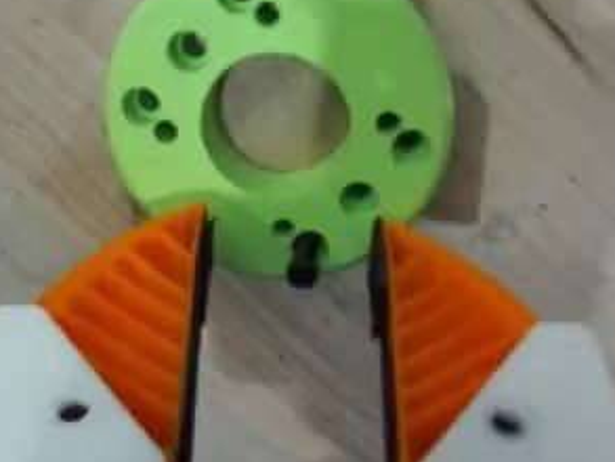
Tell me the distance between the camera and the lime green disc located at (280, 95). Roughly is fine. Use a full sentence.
From the look of it, the lime green disc located at (280, 95) is 209 mm from the camera.
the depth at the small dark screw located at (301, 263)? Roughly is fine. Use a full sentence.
The range from the camera to the small dark screw located at (301, 263) is 211 mm.
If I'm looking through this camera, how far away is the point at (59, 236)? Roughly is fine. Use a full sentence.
The distance between the lens and the point at (59, 236) is 233 mm.
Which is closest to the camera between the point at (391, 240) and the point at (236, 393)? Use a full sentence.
Weighing the point at (391, 240) against the point at (236, 393) for camera distance, the nearer is the point at (391, 240).
